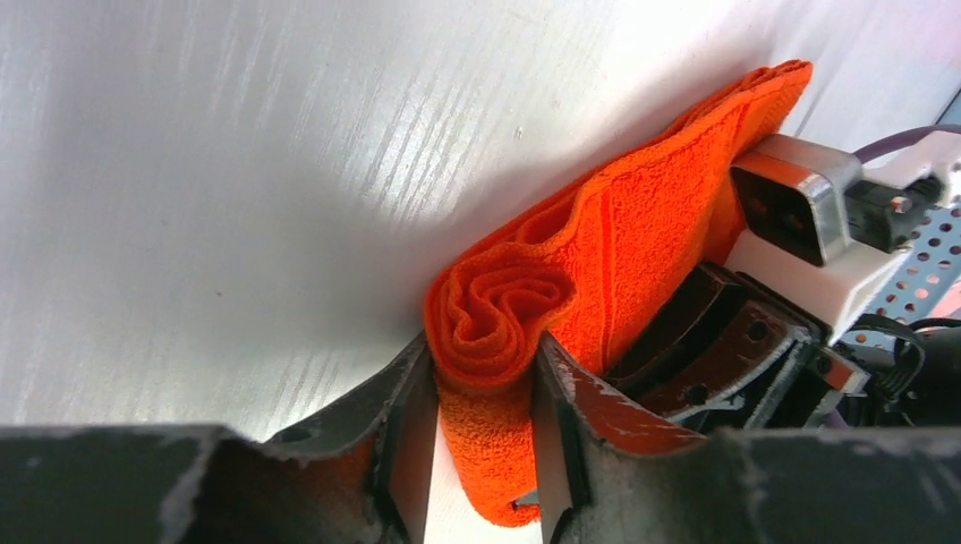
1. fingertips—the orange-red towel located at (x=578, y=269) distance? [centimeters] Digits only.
3.8
